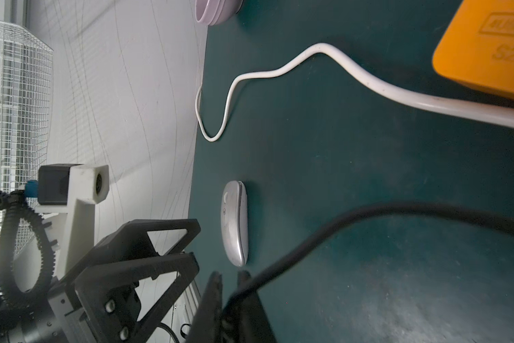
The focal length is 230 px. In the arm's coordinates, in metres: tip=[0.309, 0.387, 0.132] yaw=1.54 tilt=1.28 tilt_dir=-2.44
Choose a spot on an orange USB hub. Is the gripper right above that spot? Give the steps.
Orange USB hub: at (490, 53)
Going straight down, the gripper lands at: (407, 272)
Offset right in the picture: about 0.070 m
Offset up in the picture: about 0.086 m
Picture right, in the arm's axes = (cos(yaw), sin(yaw)) = (cos(1.54), sin(1.54)) = (0.031, 1.000)
Picture up, in the arm's axes = (-sin(yaw), cos(yaw)) = (-1.000, 0.031)
Move = offset right * picture right + offset up * picture up = 0.070 * (0.031, 1.000) + 0.086 * (-1.000, 0.031) = (-0.084, 0.073) m
Target = tip + move = (0.309, 0.387) + (-0.084, 0.073) = (0.225, 0.460) m
Distance to move = sqrt((-0.084)^2 + 0.073^2) = 0.111 m
Lined up (within 0.02 m)? 0.111 >= 0.02, so no
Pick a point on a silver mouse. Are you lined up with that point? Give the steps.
Silver mouse: at (233, 198)
Going straight down, the gripper lands at: (407, 272)
Offset right in the picture: about -0.194 m
Offset up in the picture: about 0.068 m
Picture right, in the arm's axes = (cos(yaw), sin(yaw)) = (cos(1.54), sin(1.54)) = (0.031, 1.000)
Picture up, in the arm's axes = (-sin(yaw), cos(yaw)) = (-1.000, 0.031)
Move = offset right * picture right + offset up * picture up = -0.194 * (0.031, 1.000) + 0.068 * (-1.000, 0.031) = (-0.074, -0.192) m
Target = tip + move = (0.309, 0.387) + (-0.074, -0.192) = (0.235, 0.195) m
Distance to move = sqrt((-0.074)^2 + (-0.192)^2) = 0.206 m
Lined up (within 0.02 m)? 0.206 >= 0.02, so no
